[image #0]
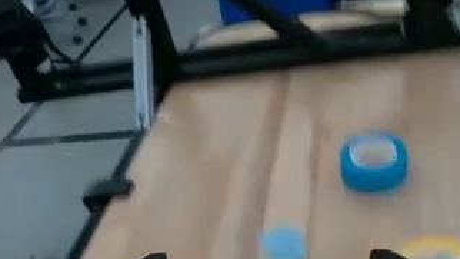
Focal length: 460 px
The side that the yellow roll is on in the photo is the right.
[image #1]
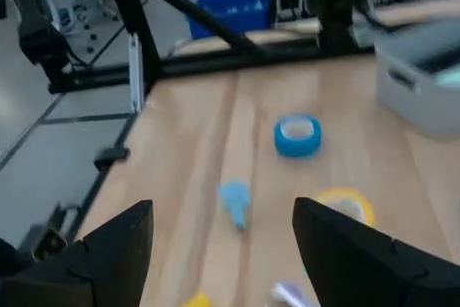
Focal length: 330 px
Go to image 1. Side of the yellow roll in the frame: right.
